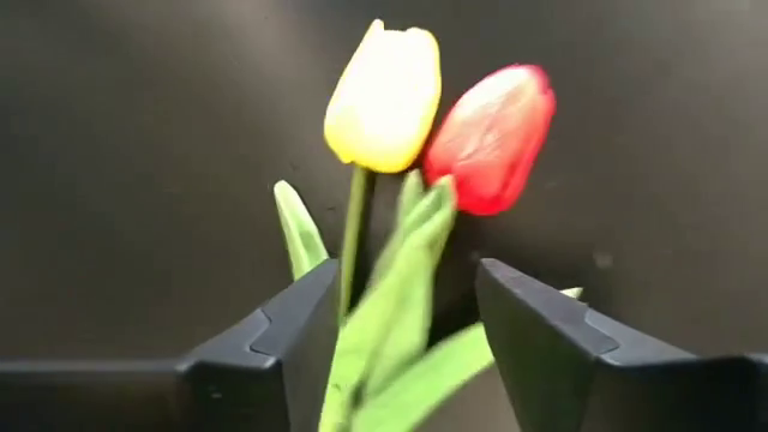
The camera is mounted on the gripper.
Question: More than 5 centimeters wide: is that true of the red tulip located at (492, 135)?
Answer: no

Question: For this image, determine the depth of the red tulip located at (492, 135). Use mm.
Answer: 108 millimeters

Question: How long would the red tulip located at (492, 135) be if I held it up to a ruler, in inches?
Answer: 1.7 inches

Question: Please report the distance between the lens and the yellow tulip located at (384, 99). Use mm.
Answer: 115 millimeters

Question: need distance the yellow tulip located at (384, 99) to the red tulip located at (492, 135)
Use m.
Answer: 0.033 meters

